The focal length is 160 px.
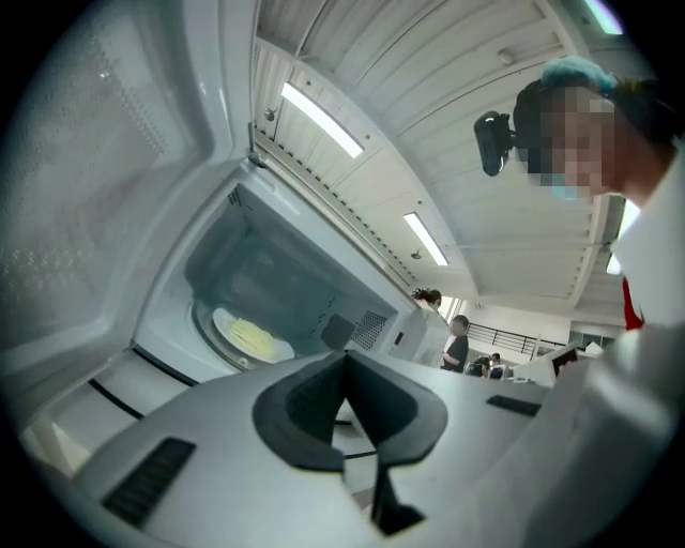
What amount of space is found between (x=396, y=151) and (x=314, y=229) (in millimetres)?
1849

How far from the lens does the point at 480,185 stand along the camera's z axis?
4.392 ft

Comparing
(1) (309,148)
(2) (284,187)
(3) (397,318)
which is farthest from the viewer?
(1) (309,148)

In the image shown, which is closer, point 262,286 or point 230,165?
point 230,165

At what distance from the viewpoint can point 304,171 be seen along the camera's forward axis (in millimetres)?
2663

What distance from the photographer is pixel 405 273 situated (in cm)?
403.7

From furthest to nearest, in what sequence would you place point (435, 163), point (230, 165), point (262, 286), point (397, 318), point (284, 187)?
point (435, 163) → point (262, 286) → point (397, 318) → point (284, 187) → point (230, 165)

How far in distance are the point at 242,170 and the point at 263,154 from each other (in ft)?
10.864

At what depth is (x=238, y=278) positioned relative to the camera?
13.38 inches

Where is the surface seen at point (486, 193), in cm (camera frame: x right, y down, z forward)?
(160.3, -88.4, 135.8)

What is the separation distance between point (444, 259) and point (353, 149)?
2.047 m

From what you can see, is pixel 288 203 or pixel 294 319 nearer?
pixel 288 203

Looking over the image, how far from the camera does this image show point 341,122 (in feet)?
5.016

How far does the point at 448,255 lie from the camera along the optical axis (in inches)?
103.66

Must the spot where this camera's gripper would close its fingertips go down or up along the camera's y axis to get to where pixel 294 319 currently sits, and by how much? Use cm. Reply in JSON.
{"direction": "down", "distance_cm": 7.8}

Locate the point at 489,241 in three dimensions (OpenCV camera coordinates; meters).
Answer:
(2.132, -0.442, 1.871)

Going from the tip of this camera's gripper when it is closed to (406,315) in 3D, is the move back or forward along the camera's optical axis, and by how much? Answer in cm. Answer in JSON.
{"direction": "forward", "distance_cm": 13.0}

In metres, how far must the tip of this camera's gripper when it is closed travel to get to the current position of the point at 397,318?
0.143

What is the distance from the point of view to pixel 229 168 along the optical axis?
0.336 feet

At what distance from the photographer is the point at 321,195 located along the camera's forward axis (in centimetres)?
287.4

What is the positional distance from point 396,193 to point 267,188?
2.435m

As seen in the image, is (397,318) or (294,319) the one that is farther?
(294,319)

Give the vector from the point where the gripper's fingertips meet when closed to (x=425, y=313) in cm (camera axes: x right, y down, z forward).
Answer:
(12.3, 1.4, 13.0)

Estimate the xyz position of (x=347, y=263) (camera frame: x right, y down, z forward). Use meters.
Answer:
(0.004, -0.009, 0.187)

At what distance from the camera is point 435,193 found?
5.739 ft

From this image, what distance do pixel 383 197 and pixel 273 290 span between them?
247.6 cm

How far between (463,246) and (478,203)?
2.874 feet
